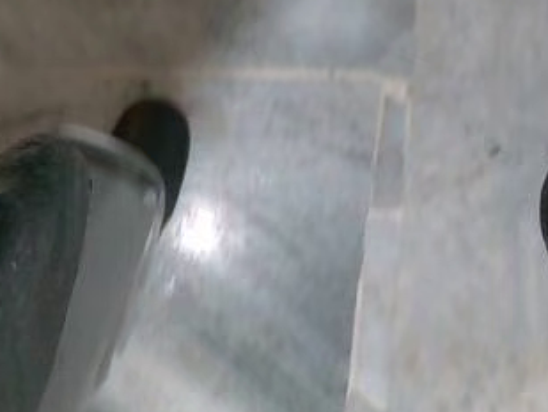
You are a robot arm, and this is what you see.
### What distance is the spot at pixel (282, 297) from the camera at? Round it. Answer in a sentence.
The spot at pixel (282, 297) sits about 26 inches away.

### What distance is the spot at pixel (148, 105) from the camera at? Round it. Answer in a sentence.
The spot at pixel (148, 105) sits about 24 inches away.

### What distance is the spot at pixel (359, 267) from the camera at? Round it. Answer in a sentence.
The spot at pixel (359, 267) sits about 26 inches away.

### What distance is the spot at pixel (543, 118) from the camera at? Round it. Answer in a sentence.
The spot at pixel (543, 118) sits about 26 inches away.

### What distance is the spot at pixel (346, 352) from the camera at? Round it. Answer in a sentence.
The spot at pixel (346, 352) sits about 27 inches away.

